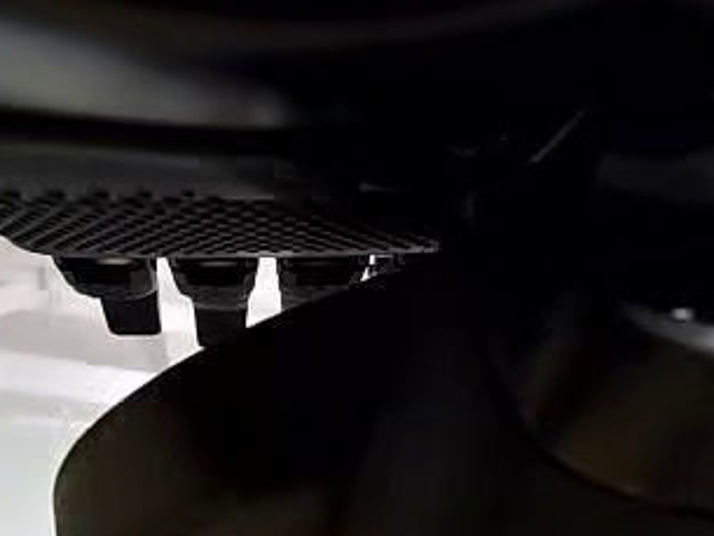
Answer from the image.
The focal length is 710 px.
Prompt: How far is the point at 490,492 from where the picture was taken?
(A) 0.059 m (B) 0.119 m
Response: A

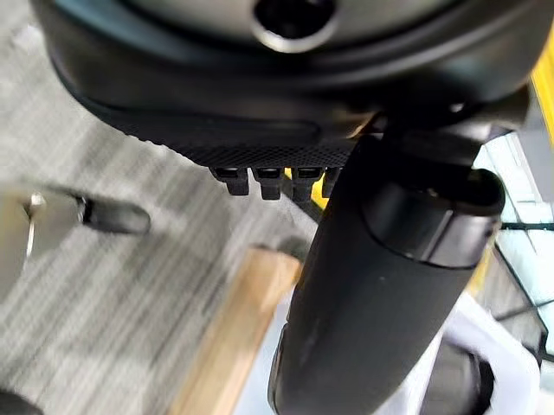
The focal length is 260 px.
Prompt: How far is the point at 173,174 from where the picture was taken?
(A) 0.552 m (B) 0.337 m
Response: A

